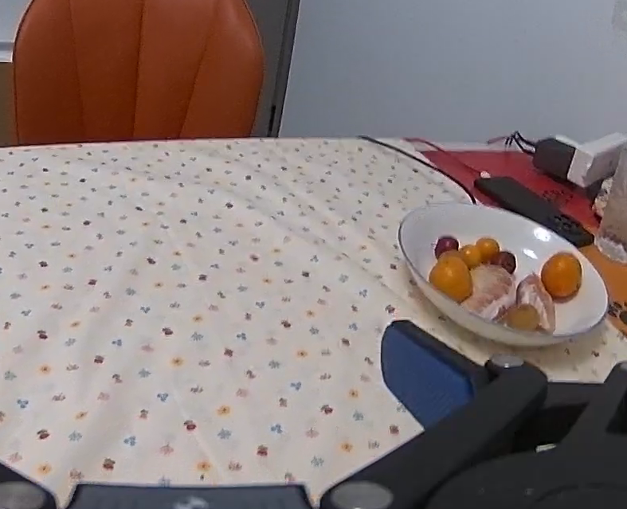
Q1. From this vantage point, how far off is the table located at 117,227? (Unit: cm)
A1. 51 centimetres

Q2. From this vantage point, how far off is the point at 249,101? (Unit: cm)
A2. 112 centimetres

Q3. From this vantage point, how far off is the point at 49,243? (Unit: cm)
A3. 47 centimetres

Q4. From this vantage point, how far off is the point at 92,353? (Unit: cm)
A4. 38 centimetres

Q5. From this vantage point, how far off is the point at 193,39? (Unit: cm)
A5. 110 centimetres

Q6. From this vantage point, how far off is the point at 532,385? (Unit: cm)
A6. 9 centimetres

